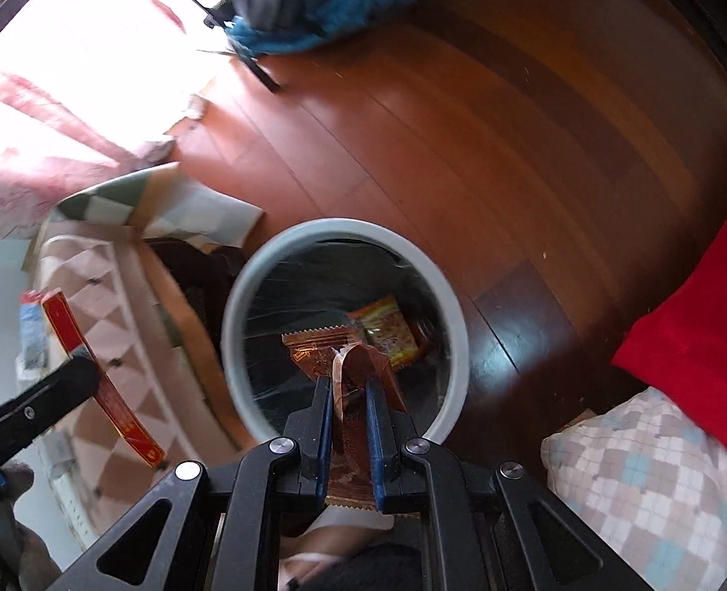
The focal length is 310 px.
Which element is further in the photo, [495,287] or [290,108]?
[290,108]

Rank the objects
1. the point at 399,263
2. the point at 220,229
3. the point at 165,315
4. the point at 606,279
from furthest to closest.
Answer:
1. the point at 220,229
2. the point at 606,279
3. the point at 165,315
4. the point at 399,263

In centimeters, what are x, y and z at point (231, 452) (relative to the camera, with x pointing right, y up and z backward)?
(-13.9, -16.7, -27.4)

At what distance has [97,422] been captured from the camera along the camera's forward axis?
0.189m

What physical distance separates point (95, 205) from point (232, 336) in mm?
326

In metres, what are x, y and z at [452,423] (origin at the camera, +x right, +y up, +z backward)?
(0.073, -0.103, -0.227)

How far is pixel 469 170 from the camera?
1.634ft

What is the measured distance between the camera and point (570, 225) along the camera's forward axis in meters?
0.433

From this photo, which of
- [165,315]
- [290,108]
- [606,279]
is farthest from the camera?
[290,108]

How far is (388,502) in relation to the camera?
2.44 inches

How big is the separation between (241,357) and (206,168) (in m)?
0.668

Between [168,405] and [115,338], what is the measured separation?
101 mm

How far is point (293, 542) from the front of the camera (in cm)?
26.7

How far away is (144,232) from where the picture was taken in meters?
0.425

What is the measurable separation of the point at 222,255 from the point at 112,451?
19.59 inches

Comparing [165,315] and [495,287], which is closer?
[165,315]

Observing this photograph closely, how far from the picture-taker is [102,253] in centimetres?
30.8

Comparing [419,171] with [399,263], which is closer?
[399,263]

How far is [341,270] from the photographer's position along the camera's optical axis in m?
0.363

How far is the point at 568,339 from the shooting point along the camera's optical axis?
426 millimetres

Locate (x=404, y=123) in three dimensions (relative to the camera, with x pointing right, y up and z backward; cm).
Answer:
(8.5, 34.4, -54.4)

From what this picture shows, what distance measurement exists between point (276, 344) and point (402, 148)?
0.427 meters

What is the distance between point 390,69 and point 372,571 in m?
0.860
